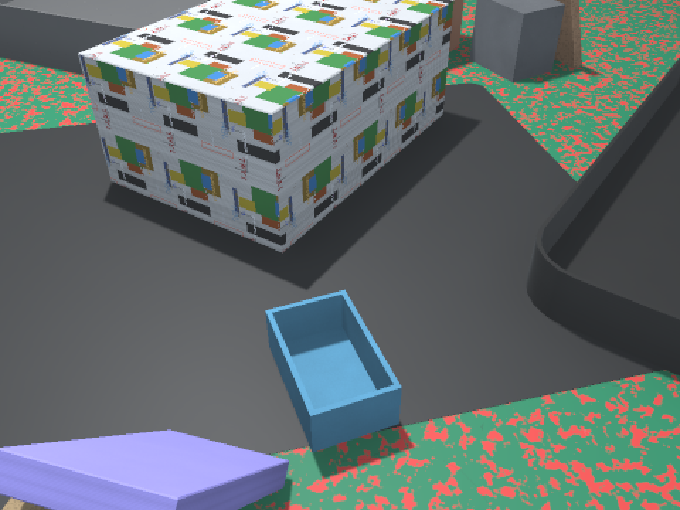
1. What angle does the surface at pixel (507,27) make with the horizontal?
90 deg.
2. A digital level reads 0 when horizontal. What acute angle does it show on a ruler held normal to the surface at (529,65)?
0 deg.
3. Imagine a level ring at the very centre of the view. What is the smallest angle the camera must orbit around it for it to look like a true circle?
51 deg.
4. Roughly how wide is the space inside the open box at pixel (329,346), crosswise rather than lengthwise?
0.039 metres.
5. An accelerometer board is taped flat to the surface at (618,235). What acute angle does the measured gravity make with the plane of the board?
90 deg.
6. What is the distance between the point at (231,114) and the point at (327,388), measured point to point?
0.165 metres.
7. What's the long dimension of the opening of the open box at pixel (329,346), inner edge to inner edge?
0.067 metres.
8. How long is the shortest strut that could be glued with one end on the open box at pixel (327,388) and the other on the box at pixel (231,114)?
0.075 metres.
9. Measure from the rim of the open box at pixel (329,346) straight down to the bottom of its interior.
0.024 metres.
